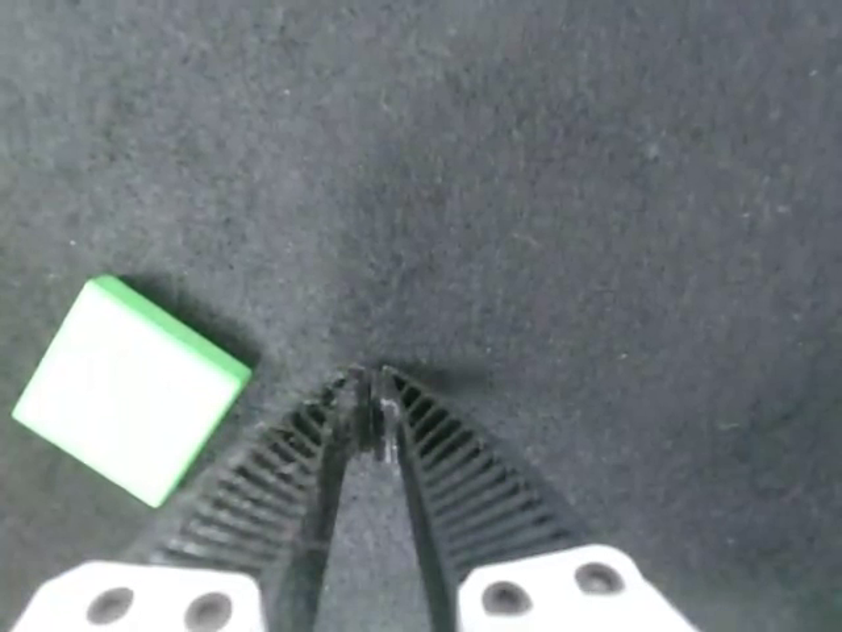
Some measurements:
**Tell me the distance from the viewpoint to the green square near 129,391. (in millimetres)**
119 mm.

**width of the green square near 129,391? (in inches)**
1.4 in.

